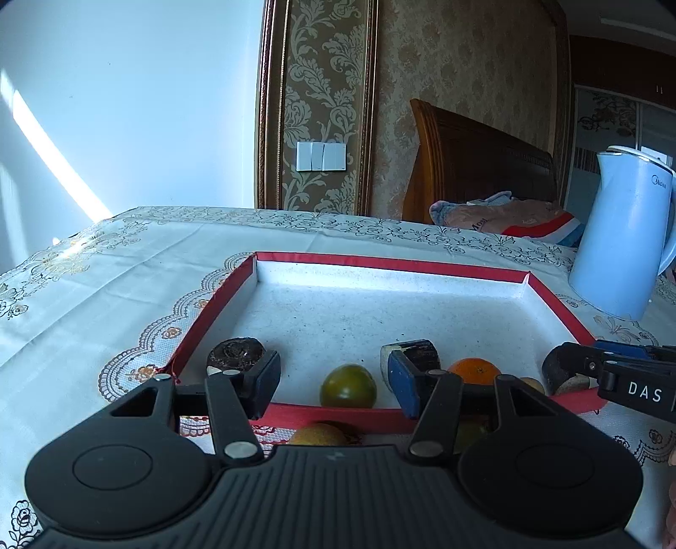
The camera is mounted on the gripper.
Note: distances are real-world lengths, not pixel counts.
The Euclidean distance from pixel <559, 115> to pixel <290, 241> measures 281.9 centimeters.
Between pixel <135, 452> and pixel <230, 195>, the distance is 88.2 centimeters.
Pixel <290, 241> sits 45.8 centimeters from the camera.
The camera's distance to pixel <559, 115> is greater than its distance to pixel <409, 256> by 148.1 centimeters.
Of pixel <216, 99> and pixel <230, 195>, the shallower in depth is pixel <216, 99>.
